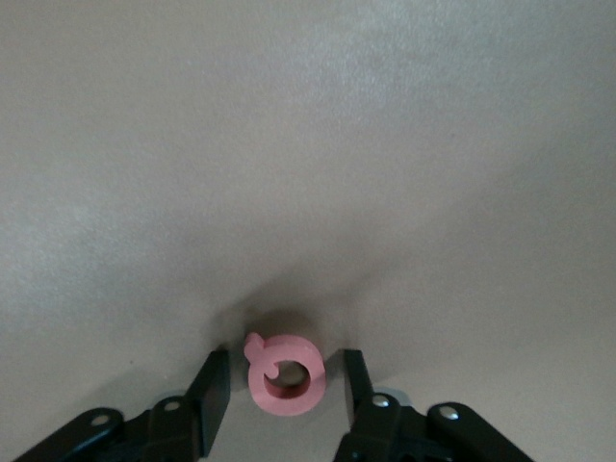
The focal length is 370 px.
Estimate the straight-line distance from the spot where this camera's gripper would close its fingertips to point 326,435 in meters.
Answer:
0.036

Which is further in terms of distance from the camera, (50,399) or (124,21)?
(50,399)

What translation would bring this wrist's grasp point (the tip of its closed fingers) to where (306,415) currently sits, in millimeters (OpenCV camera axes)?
(9, 21, 0)

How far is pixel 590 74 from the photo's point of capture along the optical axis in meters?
0.141

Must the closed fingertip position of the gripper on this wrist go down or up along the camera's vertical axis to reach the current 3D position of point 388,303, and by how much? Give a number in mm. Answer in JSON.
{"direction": "up", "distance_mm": 30}

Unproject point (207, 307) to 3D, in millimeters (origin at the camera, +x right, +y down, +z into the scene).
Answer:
(-42, 31, 153)

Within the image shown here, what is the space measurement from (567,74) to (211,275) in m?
0.159

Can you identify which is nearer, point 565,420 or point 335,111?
point 335,111

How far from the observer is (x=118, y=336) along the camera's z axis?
0.155 m

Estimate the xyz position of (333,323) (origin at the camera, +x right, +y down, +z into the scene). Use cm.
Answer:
(1.0, 3.8, 15.6)

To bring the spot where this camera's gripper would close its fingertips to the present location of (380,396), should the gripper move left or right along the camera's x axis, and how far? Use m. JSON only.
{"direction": "right", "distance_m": 0.033}

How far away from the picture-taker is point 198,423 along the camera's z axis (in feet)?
0.392

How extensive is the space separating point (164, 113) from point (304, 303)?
0.302 feet

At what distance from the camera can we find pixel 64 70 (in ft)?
0.444

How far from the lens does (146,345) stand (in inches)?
6.13

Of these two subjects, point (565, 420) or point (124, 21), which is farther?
point (565, 420)

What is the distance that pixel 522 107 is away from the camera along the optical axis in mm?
142

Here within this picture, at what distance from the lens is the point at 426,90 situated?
140 millimetres

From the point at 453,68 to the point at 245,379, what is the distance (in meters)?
0.151

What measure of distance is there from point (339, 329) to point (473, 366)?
6.2cm

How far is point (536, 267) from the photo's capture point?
0.154 m

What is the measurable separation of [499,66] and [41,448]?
188mm

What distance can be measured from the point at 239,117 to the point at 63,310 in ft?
0.351

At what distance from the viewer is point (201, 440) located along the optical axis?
0.395ft

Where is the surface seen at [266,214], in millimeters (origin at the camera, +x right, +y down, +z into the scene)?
(-17, -7, 147)
